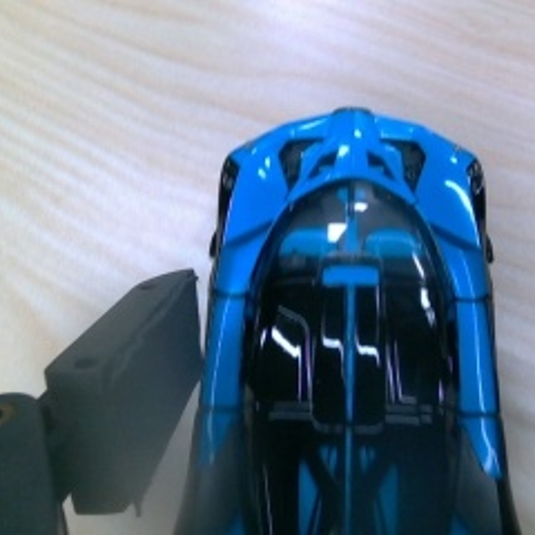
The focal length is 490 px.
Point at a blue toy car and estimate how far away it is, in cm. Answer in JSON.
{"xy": [348, 440], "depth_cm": 7.6}
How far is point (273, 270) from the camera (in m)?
0.09
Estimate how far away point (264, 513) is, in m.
0.07
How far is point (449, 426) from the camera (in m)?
0.08
